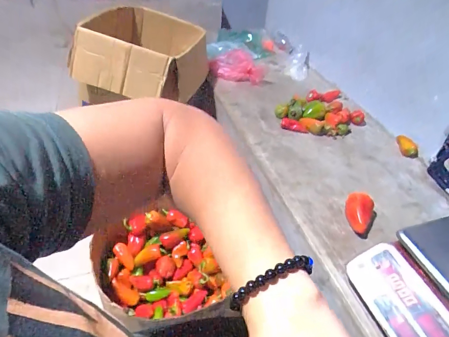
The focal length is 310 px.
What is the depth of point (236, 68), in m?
1.029
